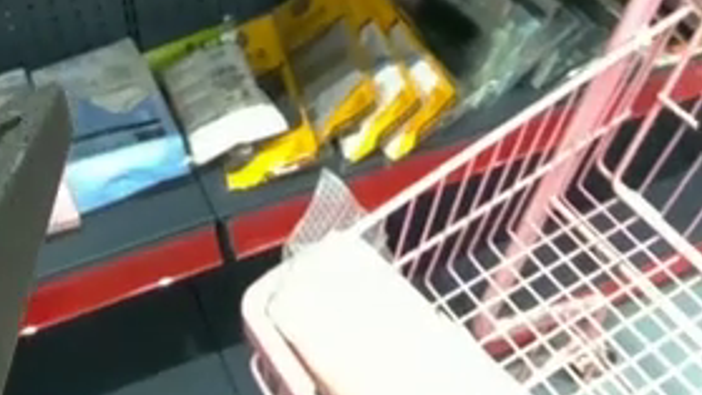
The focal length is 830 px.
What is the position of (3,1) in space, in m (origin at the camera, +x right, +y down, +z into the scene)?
(-0.373, -0.210, 0.847)

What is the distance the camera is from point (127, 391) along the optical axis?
1.121 metres

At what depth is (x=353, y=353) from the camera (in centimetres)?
45.1

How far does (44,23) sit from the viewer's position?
0.887 meters

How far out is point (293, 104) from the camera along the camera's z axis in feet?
2.896

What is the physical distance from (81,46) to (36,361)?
0.428 m

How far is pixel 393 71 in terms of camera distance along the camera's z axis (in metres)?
0.858

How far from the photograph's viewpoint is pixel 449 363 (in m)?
0.443

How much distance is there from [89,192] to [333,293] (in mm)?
417

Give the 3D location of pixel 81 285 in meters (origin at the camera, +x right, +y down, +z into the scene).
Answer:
(-0.259, 0.083, 0.781)

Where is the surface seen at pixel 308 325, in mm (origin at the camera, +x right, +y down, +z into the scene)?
(-25, 71, 465)

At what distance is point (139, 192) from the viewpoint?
826 mm

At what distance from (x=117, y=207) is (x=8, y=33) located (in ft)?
0.811

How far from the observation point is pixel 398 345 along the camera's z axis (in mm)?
449

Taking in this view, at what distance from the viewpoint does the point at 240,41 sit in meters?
0.936

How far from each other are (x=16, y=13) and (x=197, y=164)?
26.8cm

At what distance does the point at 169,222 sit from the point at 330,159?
0.178 m

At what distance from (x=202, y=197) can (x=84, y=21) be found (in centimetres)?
26.4
